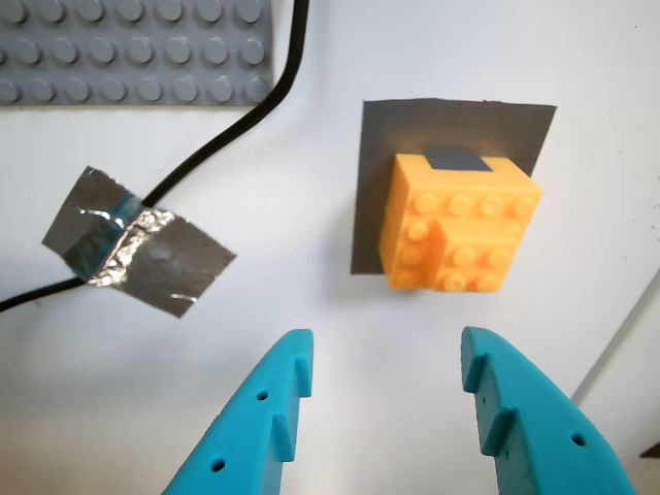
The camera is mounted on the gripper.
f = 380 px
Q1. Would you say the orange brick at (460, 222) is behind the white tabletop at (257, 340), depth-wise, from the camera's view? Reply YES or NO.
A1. NO

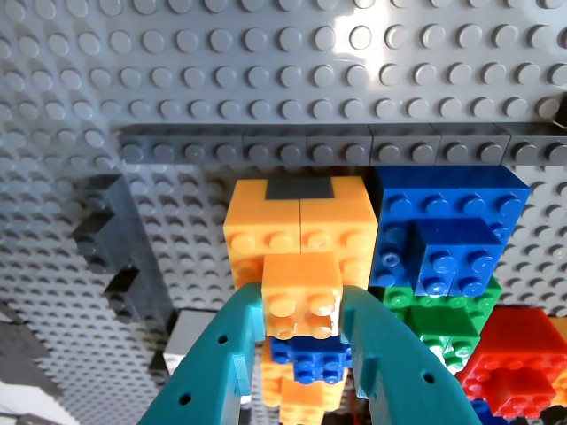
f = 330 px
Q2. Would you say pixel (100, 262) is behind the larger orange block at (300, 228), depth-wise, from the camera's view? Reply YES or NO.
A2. YES

